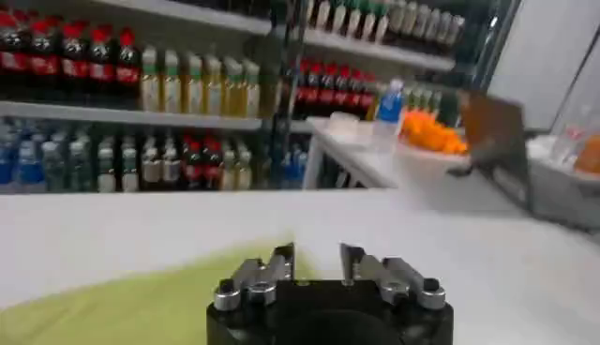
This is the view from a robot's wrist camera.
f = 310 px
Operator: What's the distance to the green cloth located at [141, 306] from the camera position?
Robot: 29.0 centimetres
